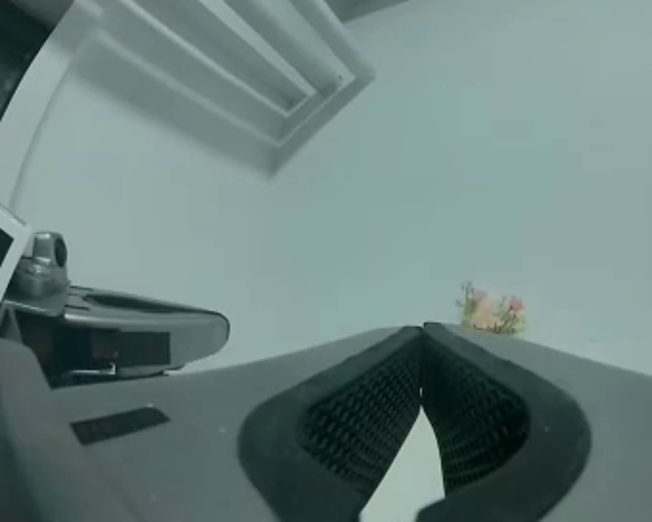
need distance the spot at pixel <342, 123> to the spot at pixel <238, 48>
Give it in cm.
57.9 cm.

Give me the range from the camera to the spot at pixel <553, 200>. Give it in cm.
61.4 cm.

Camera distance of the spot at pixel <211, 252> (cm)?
122.9 cm.

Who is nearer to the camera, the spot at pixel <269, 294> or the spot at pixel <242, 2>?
The spot at pixel <242, 2>.

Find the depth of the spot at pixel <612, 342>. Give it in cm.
50.4 cm.

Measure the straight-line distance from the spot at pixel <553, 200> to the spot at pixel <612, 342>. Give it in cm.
41.9 cm.

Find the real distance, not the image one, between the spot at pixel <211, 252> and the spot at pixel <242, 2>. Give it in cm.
94.6 cm.

